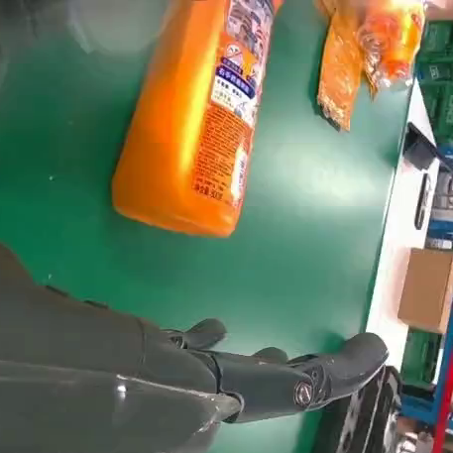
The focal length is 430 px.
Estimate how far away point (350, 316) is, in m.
0.790
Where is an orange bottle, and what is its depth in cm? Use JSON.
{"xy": [183, 164], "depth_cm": 25.8}
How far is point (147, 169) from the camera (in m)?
0.262
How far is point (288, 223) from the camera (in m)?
0.531
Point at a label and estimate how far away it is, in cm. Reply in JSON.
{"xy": [224, 149], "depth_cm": 27.7}
